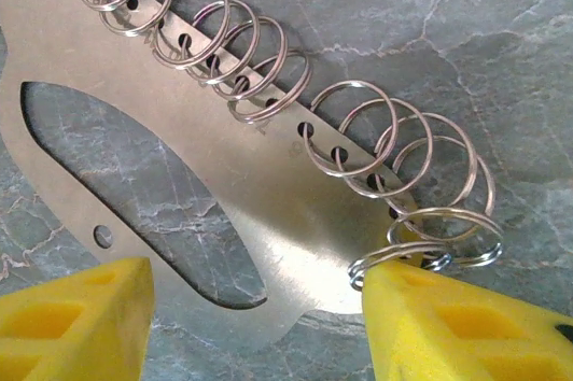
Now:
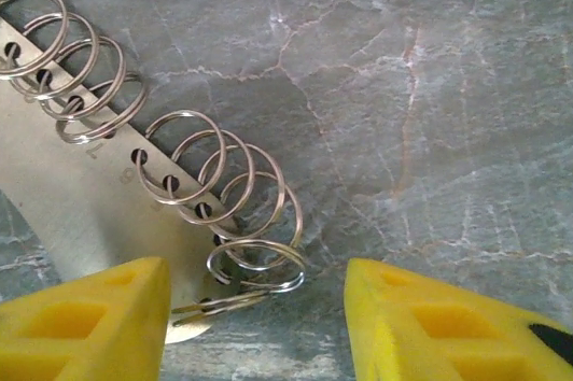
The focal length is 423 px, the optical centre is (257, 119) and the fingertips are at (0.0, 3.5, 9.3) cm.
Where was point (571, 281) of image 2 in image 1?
out of view
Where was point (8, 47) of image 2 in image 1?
[181, 39]
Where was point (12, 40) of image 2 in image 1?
[183, 32]
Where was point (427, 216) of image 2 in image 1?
out of view
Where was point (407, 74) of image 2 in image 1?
out of view
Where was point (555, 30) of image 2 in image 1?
out of view
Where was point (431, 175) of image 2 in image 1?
out of view
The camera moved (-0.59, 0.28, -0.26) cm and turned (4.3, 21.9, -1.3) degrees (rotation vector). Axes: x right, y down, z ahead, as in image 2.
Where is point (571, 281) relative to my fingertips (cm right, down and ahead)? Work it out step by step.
In image 1: out of view, so can't triangulate
Depth ≈ 10.5 cm
Right of the camera = (x − centre x) × depth ÷ focal length = (571 − 257) × 10.5 ÷ 423 = 7.8 cm
Down from the camera = (y − centre y) × depth ÷ focal length = (281 − 119) × 10.5 ÷ 423 = 4.0 cm
Offset = (right, down, depth) − fingertips = (7.8, 4.0, 10.5) − (0.0, 3.5, 9.3) = (7.8, 0.5, 1.2) cm
Would the fingertips close on that exact spot? no
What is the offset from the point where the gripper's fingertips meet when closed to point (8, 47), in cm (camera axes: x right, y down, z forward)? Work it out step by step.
In image 1: (181, 39)
Lens distortion: too large to triangulate
Depth ≈ 10.4 cm
Right of the camera = (x − centre x) × depth ÷ focal length = (8 − 257) × 10.4 ÷ 423 = -6.1 cm
Down from the camera = (y − centre y) × depth ÷ focal length = (47 − 119) × 10.4 ÷ 423 = -1.8 cm
Offset = (right, down, depth) − fingertips = (-6.1, -1.8, 10.4) − (0.0, 3.5, 9.3) = (-6.1, -5.3, 1.1) cm
Would the fingertips close on that exact spot? no
